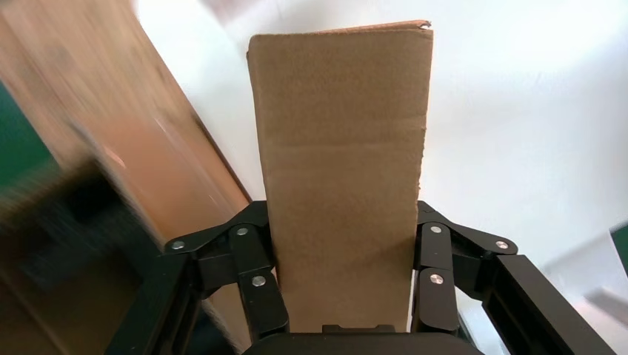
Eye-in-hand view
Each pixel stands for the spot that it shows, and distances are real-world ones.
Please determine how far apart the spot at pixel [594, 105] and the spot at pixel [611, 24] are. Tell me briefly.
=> Roughly 9.4 centimeters.
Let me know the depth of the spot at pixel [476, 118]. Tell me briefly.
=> Somewhere near 40.9 centimeters.
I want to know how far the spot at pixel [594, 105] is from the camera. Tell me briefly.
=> Approximately 40.9 centimeters.
